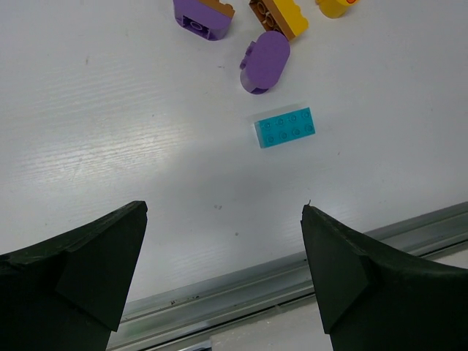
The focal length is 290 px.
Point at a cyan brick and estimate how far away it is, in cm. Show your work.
Location: (285, 127)
Edges: (257, 135), (312, 120)
Apparent size = √((312 - 257)² + (135 - 120)²) = 57 px
Real size ≈ 6.6 cm
Distance from the camera = focal length · real size / apparent size = 290 · 6.6 / 57 = 33.6 cm
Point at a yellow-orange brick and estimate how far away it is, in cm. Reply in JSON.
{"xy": [279, 15], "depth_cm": 30.2}
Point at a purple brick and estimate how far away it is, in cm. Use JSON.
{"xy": [200, 15], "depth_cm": 28.8}
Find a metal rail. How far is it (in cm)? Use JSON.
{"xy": [241, 289], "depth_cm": 35.9}
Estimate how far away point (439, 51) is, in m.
0.373
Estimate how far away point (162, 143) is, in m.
0.321
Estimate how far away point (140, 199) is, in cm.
32.1
